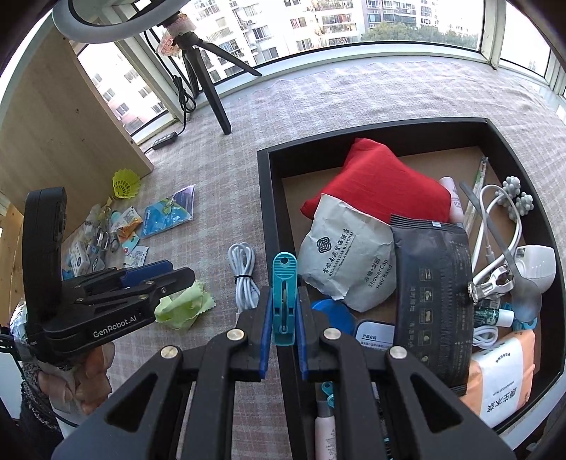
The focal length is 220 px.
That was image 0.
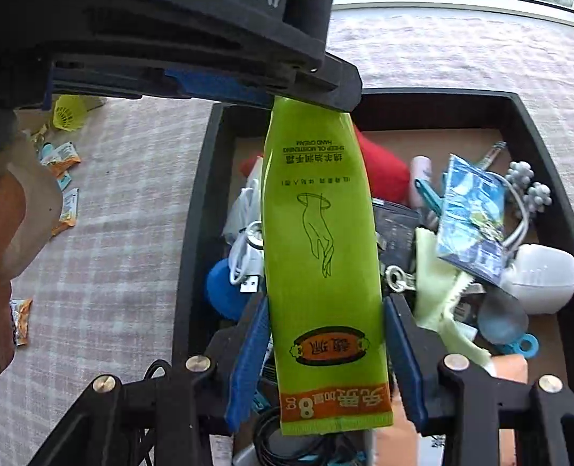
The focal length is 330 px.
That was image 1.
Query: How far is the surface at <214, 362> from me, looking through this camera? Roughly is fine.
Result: 3 in.
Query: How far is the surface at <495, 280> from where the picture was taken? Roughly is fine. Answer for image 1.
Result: 7 in.
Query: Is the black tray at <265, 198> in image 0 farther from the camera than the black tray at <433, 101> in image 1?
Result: No.
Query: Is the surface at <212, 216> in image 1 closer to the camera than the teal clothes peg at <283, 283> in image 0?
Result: No.
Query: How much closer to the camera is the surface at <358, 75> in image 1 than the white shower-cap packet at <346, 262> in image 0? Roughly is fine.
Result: 2 in.
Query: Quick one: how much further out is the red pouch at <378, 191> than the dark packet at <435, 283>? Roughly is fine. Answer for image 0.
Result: 2 in.
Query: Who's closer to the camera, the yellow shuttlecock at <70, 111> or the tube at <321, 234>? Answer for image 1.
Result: The tube.
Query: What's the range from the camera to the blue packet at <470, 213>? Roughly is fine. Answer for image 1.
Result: 8 in.
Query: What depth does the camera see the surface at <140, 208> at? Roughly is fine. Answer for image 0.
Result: 12 in.
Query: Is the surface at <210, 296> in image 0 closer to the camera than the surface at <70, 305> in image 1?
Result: Yes.
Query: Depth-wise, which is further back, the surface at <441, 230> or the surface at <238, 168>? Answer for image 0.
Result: The surface at <238, 168>.
